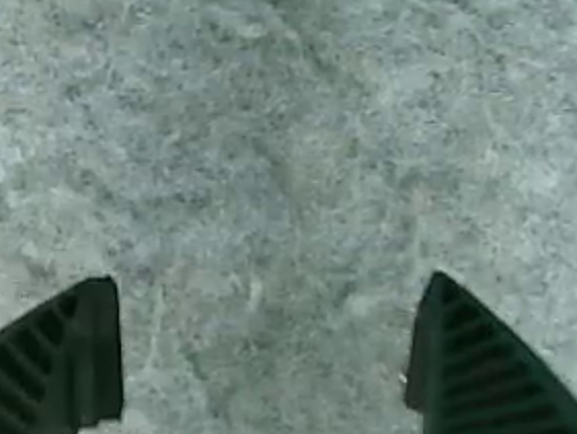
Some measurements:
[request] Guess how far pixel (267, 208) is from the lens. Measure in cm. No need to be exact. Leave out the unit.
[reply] 21
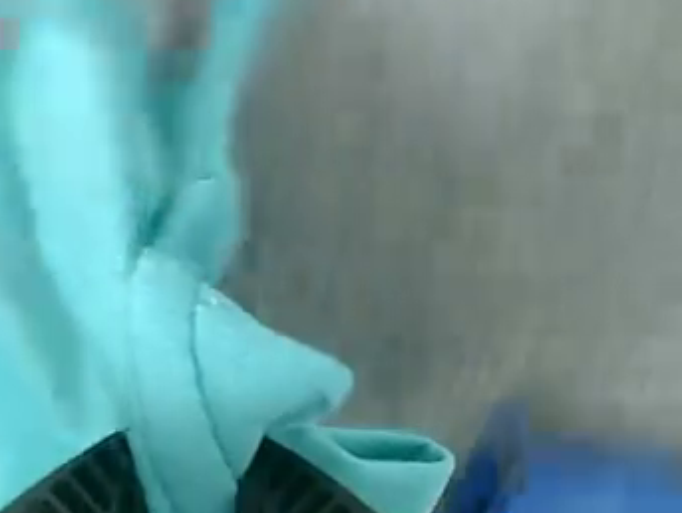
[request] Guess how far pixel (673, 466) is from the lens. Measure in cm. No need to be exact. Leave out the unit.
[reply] 27
